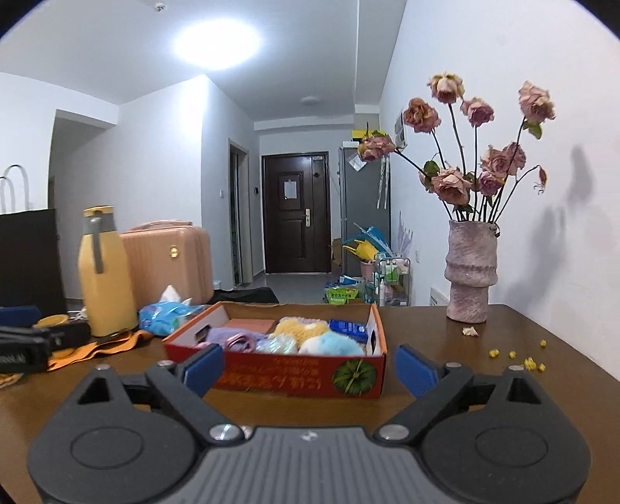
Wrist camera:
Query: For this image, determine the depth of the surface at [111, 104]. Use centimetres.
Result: The camera is 250.7 centimetres from the surface at [111, 104].
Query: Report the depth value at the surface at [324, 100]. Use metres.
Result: Approximately 3.572 metres.
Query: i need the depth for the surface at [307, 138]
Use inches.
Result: Depth: 180.3 inches.
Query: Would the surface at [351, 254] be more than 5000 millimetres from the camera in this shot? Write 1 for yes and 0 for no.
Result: 0
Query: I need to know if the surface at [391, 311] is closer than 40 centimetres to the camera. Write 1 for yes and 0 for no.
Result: 0
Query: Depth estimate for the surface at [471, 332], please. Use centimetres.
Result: About 53.8 centimetres from the camera.
